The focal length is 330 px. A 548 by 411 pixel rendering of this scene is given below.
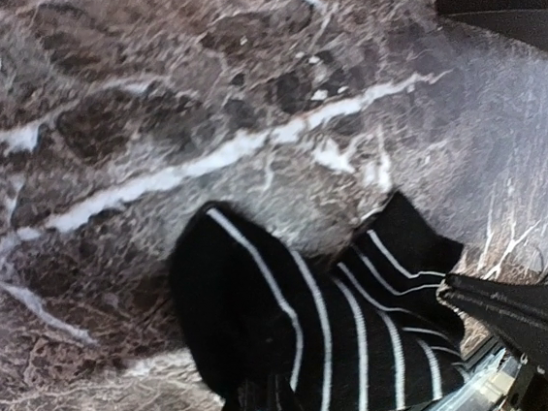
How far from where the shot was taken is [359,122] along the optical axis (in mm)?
117

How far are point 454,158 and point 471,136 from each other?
0.023 metres

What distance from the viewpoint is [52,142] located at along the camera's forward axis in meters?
0.070

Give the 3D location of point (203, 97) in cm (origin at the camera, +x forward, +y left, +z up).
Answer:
(8.7, 1.9, 3.0)

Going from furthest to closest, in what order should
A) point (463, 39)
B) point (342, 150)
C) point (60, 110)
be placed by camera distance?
point (463, 39) → point (342, 150) → point (60, 110)

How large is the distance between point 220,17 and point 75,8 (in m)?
0.040

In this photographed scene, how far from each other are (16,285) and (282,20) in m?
0.111

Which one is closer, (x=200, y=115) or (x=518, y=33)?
(x=200, y=115)

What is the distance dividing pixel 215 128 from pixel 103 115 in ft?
0.103

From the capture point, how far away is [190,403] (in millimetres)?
114

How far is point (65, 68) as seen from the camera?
0.217 ft

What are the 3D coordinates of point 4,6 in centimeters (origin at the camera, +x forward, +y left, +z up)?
(5.2, 6.5, 5.0)

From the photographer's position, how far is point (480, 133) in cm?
16.8

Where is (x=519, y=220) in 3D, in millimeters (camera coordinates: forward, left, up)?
(247, -223, -12)

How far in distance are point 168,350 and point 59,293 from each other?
0.138 feet

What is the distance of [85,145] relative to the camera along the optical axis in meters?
0.074

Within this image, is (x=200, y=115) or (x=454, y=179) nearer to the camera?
(x=200, y=115)

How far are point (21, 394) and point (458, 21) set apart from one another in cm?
24.7

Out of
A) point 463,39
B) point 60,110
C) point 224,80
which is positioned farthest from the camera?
point 463,39

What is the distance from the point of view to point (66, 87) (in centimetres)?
6.8

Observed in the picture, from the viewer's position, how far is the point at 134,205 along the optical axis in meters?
0.085

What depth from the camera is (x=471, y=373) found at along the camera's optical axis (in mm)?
309

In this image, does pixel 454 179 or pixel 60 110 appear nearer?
pixel 60 110
